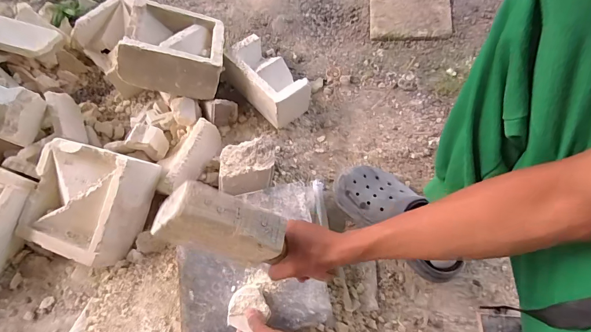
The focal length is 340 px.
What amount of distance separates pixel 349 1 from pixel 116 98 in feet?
2.258

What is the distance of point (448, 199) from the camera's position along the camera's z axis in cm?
37.7

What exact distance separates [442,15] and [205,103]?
0.625m

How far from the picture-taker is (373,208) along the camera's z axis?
61.8cm

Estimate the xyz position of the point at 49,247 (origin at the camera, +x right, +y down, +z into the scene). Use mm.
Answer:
(-440, 147, 608)

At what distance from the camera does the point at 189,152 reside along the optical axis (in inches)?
26.54

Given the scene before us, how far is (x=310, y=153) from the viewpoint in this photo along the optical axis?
2.498 ft

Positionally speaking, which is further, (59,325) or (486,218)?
(59,325)

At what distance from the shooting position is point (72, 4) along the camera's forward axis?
0.911 metres

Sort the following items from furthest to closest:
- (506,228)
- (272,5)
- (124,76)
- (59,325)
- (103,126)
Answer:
(272,5), (103,126), (124,76), (59,325), (506,228)

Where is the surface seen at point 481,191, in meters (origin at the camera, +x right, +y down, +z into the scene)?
(0.191, 0.027, 0.350)

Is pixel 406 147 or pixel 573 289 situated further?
pixel 406 147

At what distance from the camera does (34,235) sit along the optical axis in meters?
0.617

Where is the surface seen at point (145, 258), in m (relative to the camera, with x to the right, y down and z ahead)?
(-0.279, 0.173, 0.631)

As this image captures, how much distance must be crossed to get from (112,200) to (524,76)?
2.018 ft

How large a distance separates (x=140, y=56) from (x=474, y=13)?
0.808 meters

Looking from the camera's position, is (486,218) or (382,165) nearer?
(486,218)

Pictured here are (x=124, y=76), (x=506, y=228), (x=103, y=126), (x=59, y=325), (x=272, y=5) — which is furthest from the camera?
(x=272, y=5)

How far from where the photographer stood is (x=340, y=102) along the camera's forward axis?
2.686 ft

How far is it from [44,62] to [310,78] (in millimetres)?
665

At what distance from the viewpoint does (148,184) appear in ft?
2.115

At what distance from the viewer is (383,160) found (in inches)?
29.05

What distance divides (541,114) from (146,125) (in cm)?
68.6
